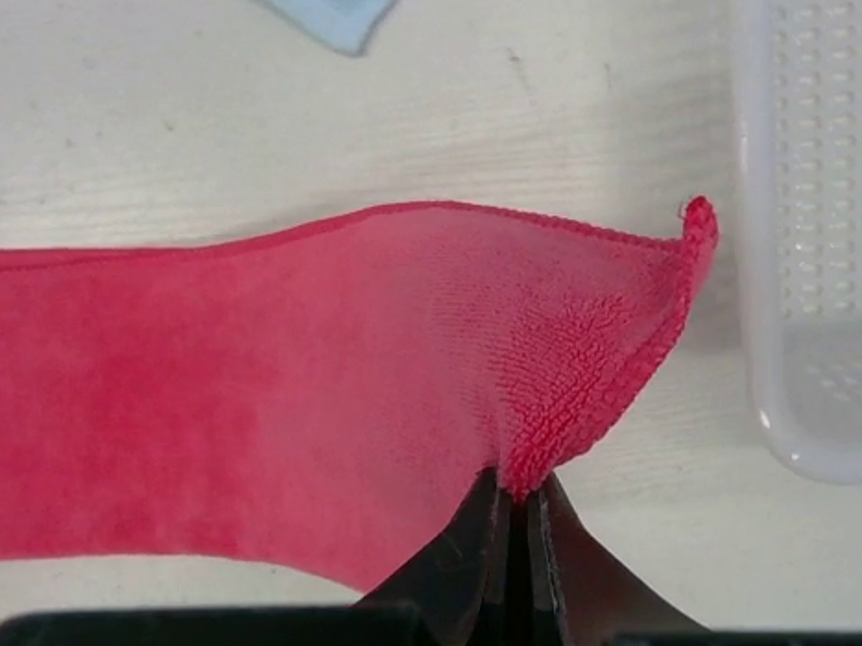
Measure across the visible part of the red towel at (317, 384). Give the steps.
True size ~ 16.4 cm
Endpoints: (316, 221), (320, 572)
Apparent size = sqrt((320 - 316)**2 + (572 - 221)**2) = 351 px
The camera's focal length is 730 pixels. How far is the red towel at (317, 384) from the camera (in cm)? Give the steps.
Distance from the camera = focal length * true size / apparent size = 730 * 16.4 / 351 = 34.1 cm
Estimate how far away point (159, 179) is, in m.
0.317
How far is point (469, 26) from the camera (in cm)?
31.4
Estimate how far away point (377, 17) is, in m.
0.307
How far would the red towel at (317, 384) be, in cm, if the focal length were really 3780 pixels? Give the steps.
Distance from the camera = focal length * true size / apparent size = 3780 * 16.4 / 351 = 176.6 cm
